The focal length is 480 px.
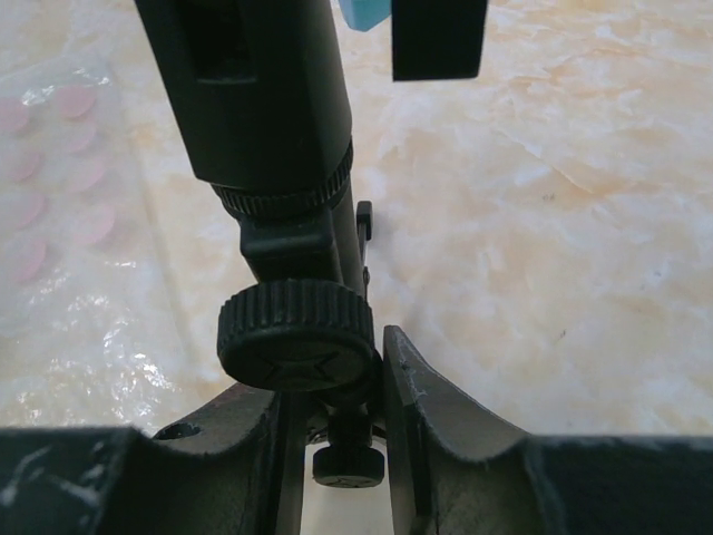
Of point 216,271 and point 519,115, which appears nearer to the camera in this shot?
point 216,271

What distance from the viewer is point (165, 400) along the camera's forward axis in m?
0.22

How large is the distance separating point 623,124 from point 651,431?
0.602ft

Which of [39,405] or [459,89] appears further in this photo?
[459,89]

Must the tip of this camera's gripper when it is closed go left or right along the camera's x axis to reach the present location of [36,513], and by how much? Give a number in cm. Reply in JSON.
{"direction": "left", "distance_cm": 1.8}

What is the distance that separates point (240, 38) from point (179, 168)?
0.24 m

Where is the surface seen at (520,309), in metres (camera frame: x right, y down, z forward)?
(0.078, 0.020, 0.227)

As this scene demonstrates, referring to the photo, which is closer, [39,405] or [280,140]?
[280,140]

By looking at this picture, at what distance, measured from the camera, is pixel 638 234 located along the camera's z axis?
0.800 feet

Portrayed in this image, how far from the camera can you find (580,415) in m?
0.20

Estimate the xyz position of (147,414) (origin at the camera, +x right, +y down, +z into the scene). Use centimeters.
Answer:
(-9.3, 6.5, 21.5)

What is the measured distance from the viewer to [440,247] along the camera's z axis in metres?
0.25

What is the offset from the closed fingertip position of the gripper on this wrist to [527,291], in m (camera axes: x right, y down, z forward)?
(0.085, -0.010, 0.083)

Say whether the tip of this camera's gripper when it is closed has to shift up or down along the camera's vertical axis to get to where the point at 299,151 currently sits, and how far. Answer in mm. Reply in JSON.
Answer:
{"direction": "up", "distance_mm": 41}

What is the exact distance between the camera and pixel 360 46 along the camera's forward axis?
0.35 meters

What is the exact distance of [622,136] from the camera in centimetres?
28.1

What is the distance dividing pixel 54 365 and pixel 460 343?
0.19 meters

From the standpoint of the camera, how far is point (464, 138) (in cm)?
29.0

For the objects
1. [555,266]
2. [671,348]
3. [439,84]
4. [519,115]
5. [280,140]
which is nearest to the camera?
[280,140]

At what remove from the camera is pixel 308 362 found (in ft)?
0.30

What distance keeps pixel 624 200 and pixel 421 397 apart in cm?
22.1

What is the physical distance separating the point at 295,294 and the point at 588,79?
304 mm

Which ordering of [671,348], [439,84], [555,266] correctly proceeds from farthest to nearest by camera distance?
[439,84] → [555,266] → [671,348]

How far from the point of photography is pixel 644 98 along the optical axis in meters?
0.30

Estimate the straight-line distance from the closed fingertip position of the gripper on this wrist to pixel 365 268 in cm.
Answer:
9.1

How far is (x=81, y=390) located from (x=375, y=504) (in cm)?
14.4

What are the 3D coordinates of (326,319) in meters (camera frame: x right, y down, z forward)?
(-0.005, 0.009, 0.085)
